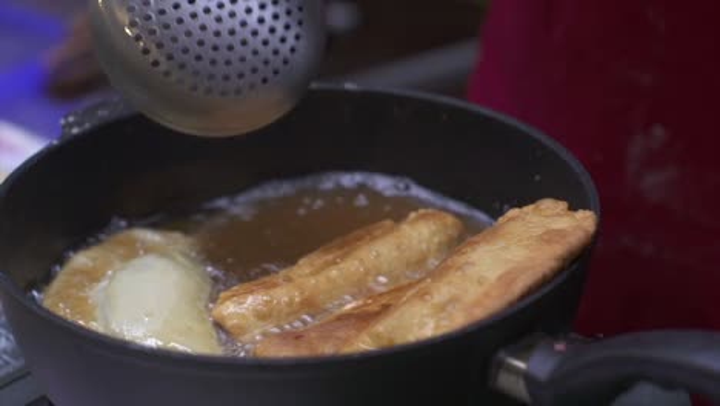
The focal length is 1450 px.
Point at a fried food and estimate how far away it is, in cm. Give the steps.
Location: (485, 276)
Edge pixels: (343, 349), (593, 214)
Span in the image = sqrt((593 - 343)**2 + (349 - 214)**2) = 284 px
Real span ~ 11.5 cm
Depth = focal length * real span / span in the image = 1450 * 11.5 / 284 = 58.7 cm
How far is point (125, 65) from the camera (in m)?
0.62
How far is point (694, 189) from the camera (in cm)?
87.2
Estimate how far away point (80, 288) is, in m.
0.68
